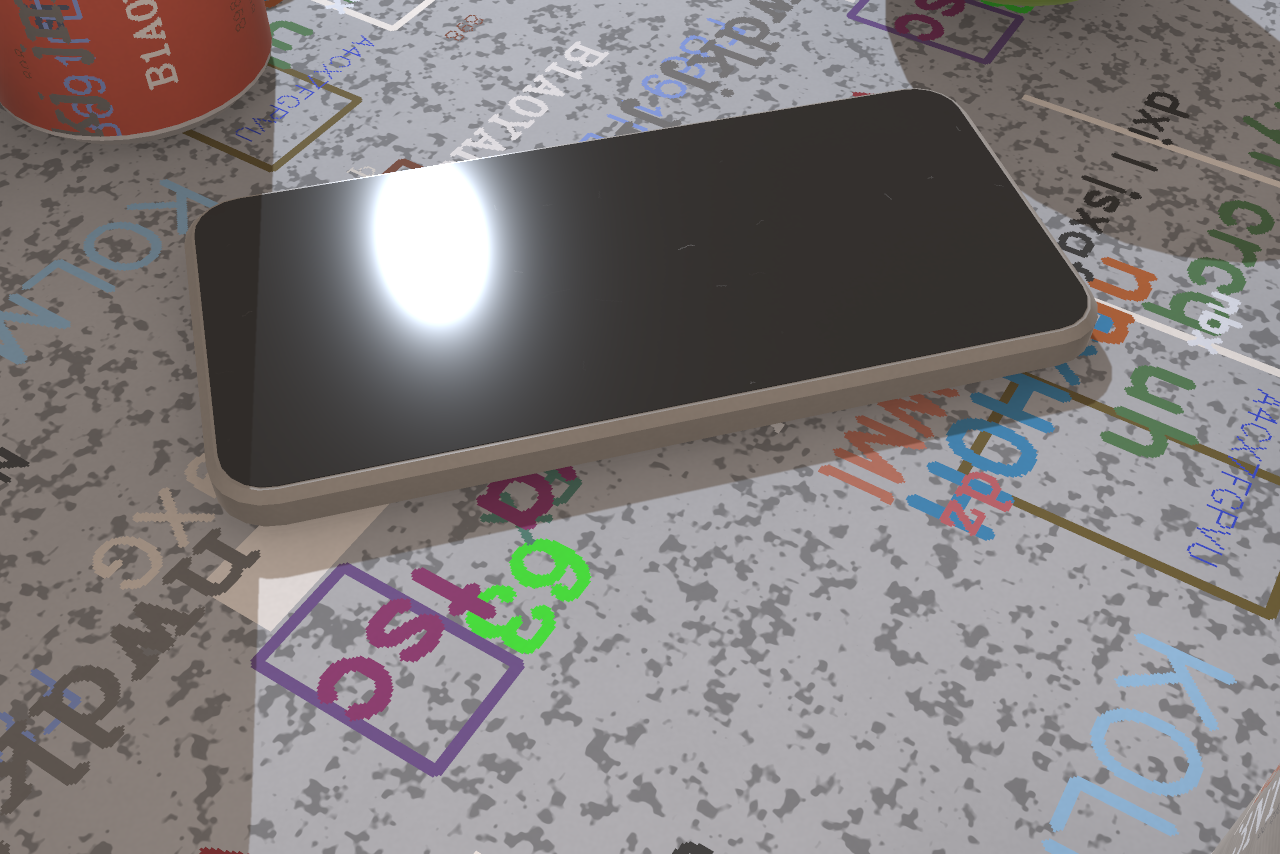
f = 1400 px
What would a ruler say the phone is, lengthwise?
Roughly 14.0 centimetres
